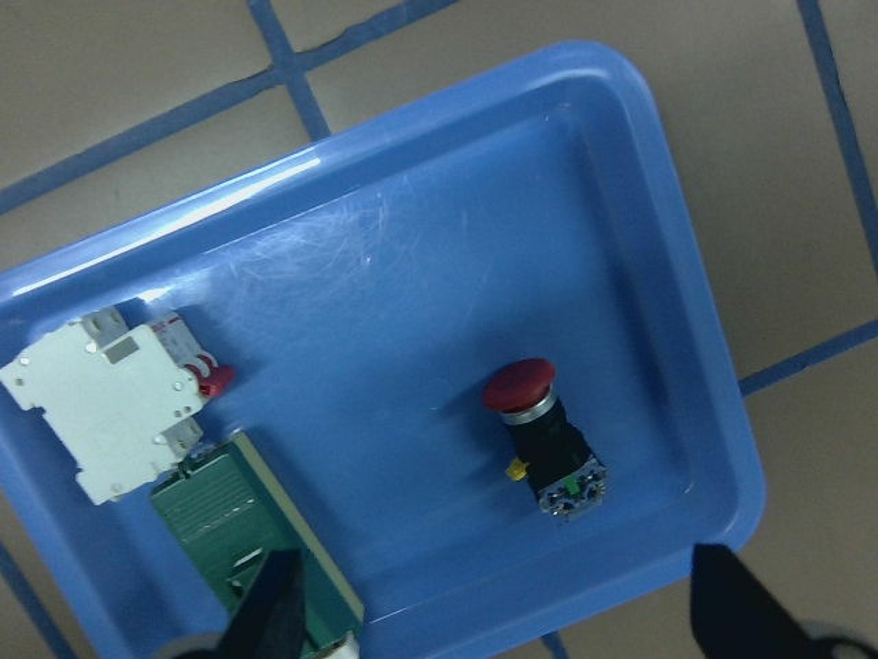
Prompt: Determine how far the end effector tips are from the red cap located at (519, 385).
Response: About 14.0 centimeters.

